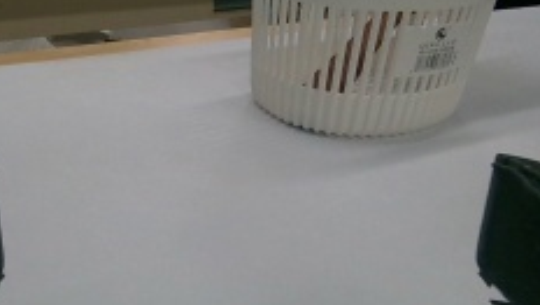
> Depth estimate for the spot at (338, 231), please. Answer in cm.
Roughly 25.0 cm.
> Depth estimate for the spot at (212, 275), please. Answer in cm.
Roughly 21.4 cm.
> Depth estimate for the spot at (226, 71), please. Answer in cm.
Roughly 42.4 cm.
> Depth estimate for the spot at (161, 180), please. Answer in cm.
Roughly 27.2 cm.
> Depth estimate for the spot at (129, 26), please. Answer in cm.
Roughly 149.4 cm.
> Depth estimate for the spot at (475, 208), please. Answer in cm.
Roughly 28.0 cm.
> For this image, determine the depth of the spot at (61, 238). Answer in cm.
Roughly 22.2 cm.
